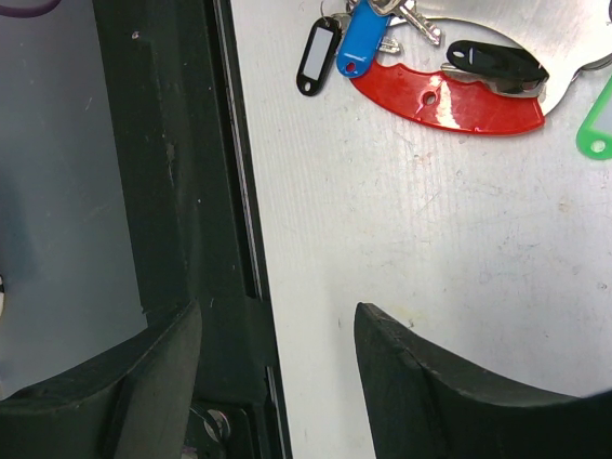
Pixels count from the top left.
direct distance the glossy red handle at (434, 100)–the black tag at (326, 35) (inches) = 3.3
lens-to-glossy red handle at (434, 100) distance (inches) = 9.5
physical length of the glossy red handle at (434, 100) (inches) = 4.2
